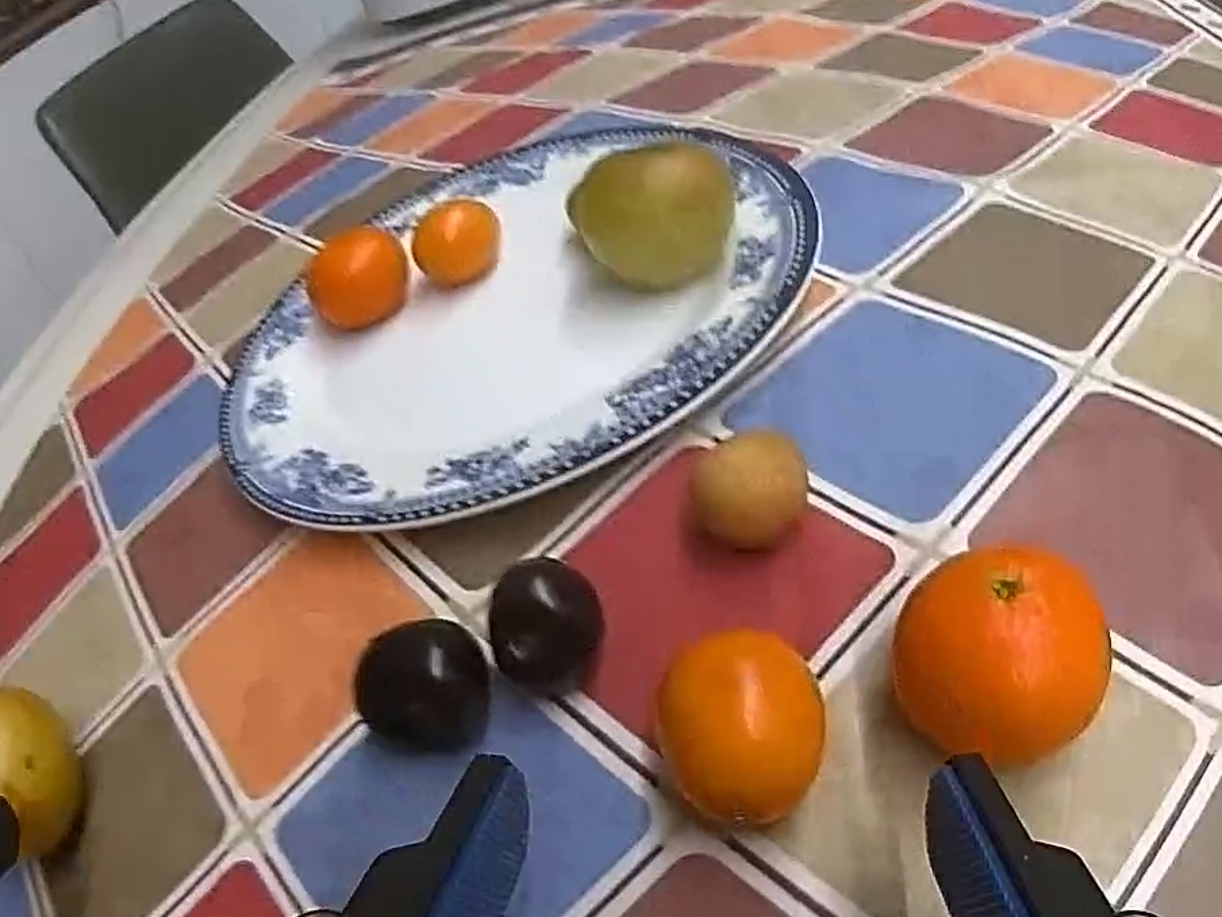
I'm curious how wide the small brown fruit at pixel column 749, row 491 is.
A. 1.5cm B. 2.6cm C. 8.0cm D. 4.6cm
B.

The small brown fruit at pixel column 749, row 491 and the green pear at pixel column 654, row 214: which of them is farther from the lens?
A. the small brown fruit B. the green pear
B.

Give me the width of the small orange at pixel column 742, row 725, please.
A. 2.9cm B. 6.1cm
A.

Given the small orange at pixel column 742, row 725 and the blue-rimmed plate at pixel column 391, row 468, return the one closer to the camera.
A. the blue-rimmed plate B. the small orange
B.

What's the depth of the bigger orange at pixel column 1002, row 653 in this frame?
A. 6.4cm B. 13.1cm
B.

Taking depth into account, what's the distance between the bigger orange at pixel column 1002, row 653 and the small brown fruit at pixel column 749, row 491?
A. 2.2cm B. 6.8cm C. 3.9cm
B.

